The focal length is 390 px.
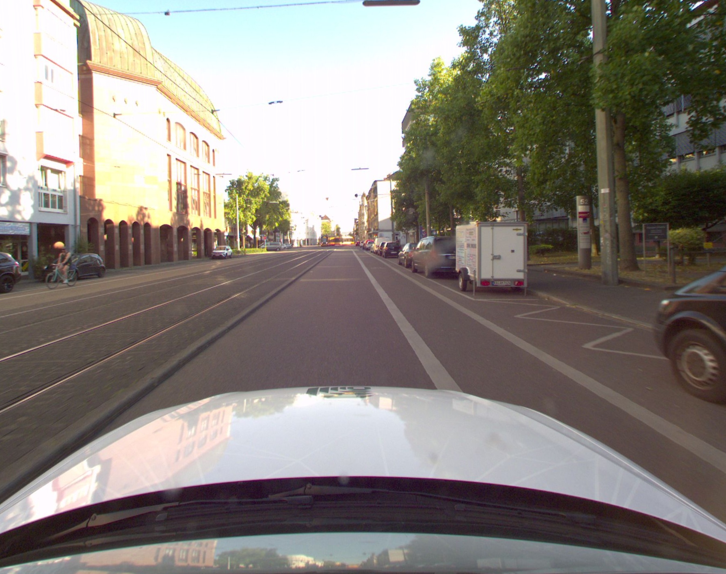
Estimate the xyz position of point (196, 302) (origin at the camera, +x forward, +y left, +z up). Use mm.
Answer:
(9872, 4263, -391)

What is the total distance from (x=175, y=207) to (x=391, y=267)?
2511 centimetres

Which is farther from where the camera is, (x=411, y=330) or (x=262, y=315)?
(x=262, y=315)

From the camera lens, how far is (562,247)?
28.1 metres

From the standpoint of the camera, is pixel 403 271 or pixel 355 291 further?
pixel 403 271

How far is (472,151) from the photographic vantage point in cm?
2228

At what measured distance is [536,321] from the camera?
25.3ft

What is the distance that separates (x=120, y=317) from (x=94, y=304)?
2962mm

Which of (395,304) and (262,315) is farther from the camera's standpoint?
(395,304)

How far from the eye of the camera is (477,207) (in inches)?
1018

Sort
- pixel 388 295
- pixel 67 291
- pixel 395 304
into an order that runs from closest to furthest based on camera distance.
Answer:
pixel 395 304
pixel 388 295
pixel 67 291

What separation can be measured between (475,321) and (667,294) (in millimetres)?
3443

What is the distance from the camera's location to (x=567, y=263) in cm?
1961

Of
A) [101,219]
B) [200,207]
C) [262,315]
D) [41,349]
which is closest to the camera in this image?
[41,349]

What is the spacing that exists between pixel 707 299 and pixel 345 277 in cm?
1363

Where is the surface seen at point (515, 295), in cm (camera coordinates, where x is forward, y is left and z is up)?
(1142, -420, -18)

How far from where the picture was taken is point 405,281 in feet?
50.6

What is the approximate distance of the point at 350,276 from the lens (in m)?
17.3

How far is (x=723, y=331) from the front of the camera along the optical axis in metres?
3.84

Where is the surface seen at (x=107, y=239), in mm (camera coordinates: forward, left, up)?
(30335, 20841, 3825)

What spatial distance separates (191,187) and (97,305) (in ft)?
118

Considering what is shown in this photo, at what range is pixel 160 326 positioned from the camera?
7.00 meters

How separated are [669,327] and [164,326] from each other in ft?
24.3
